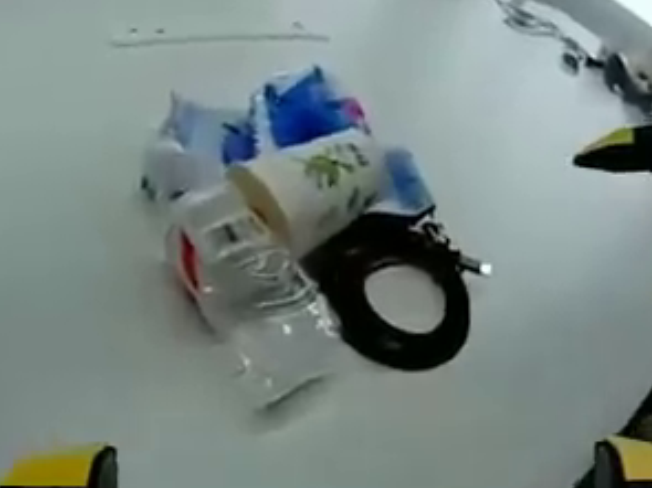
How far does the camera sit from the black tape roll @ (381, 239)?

13.3 in

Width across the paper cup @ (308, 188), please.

2.1 in

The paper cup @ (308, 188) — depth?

10.1 in

